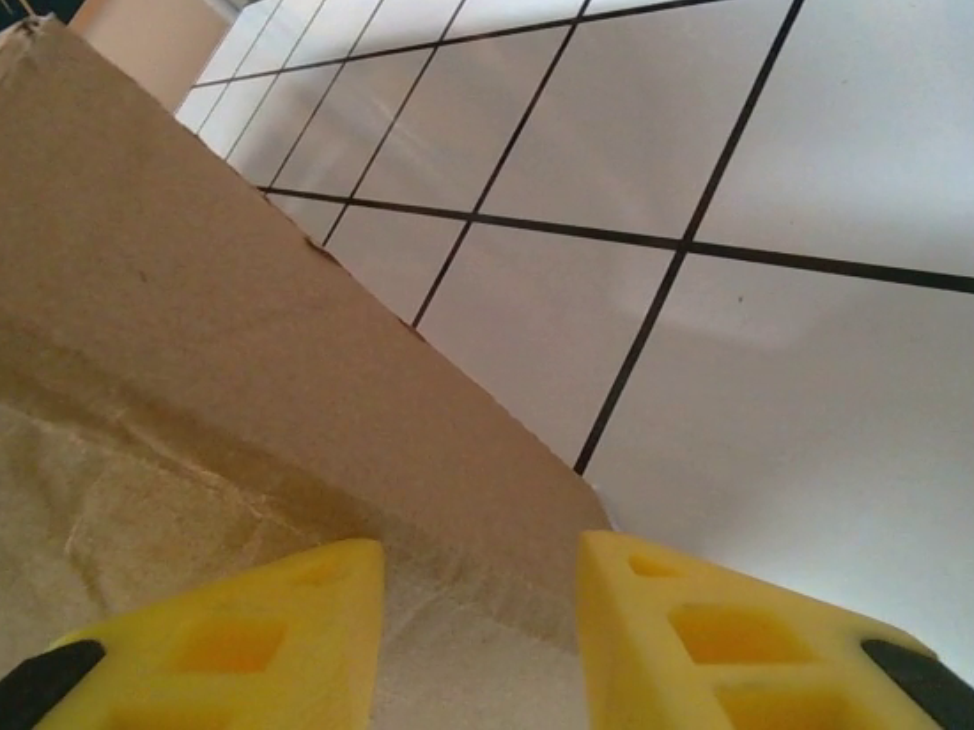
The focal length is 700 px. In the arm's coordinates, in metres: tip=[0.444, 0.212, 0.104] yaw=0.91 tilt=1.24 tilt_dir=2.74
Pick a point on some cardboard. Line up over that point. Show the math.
Cardboard: pixel (156, 401)
Where the gripper would land: (733, 684)
Offset right in the picture ≈ -0.009 m
Offset up in the picture ≈ 0.008 m
Picture right, in the arm's axes = (cos(yaw), sin(yaw)) = (cos(0.91), sin(0.91)) = (0.614, 0.790)
Picture up, in the arm's axes = (-sin(yaw), cos(yaw)) = (-0.790, 0.614)
Move = offset right × picture right + offset up × picture up = -0.009 × (0.614, 0.790) + 0.008 × (-0.790, 0.614) = (-0.012, -0.002) m
Goal = tip + move = (0.444, 0.212) + (-0.012, -0.002) = (0.432, 0.210) m
Length of the move = √((-0.012)² + (-0.002)²) = 0.012 m
Already lined up (within 0.02 m)? 0.012 < 0.02, so yes
